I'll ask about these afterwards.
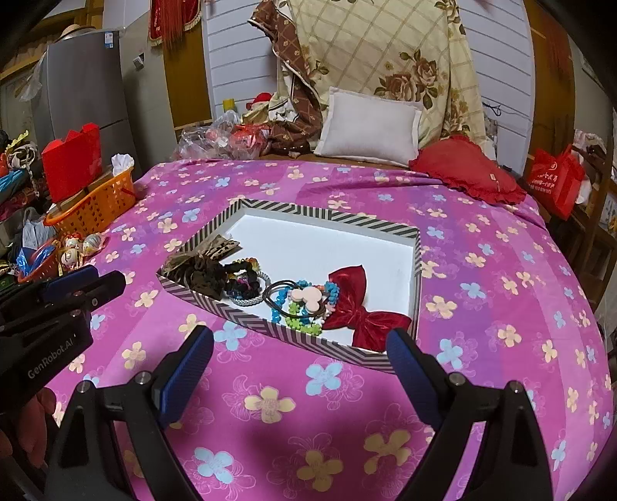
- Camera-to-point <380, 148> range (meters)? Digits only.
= 0.764
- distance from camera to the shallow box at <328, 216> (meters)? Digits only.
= 0.381
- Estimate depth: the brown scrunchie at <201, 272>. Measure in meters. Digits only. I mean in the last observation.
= 0.302
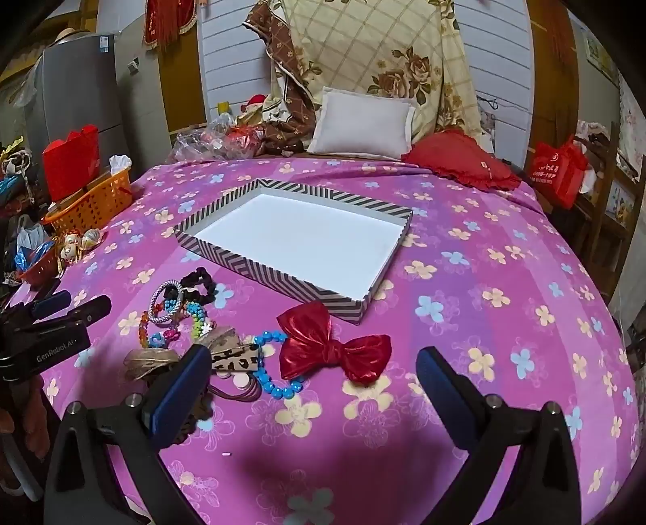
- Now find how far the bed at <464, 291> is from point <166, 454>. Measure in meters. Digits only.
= 0.372
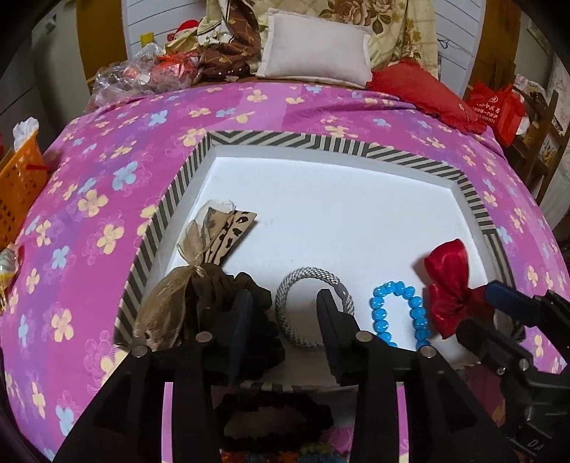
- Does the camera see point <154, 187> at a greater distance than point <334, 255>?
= yes
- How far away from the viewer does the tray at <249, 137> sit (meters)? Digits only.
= 0.219
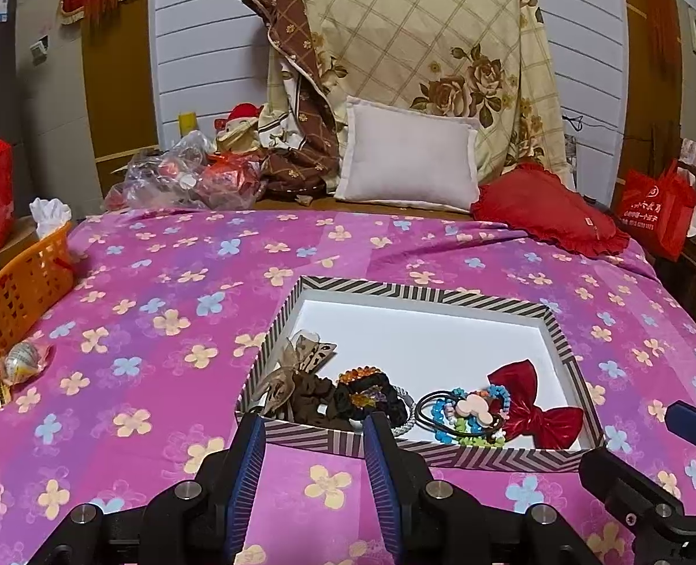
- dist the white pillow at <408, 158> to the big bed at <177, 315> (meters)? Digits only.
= 0.766
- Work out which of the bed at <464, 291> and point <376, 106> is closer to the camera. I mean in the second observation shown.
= bed at <464, 291>
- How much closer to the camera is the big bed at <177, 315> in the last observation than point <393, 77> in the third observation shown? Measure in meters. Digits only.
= 0.093
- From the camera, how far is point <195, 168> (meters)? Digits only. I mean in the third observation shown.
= 0.195
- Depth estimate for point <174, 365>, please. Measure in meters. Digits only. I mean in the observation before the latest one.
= 0.061
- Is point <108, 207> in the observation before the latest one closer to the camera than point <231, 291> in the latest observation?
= yes
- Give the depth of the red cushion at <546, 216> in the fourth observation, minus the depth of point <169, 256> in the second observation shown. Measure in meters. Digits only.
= 0.376
